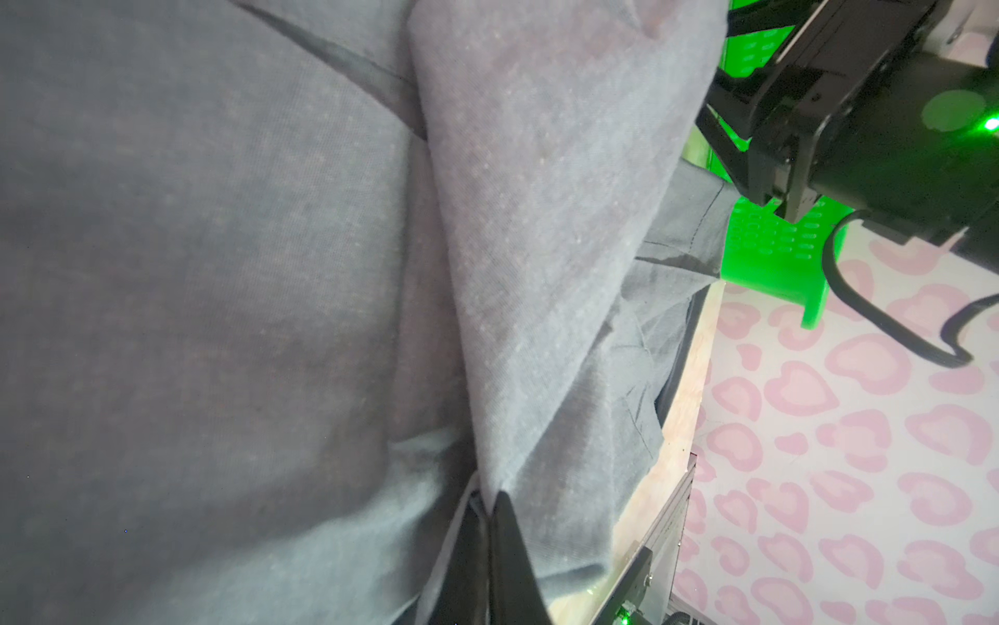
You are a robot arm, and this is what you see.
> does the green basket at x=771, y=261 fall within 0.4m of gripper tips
Yes
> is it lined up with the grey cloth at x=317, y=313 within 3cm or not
No
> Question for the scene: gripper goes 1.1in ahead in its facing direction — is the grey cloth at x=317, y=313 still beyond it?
No
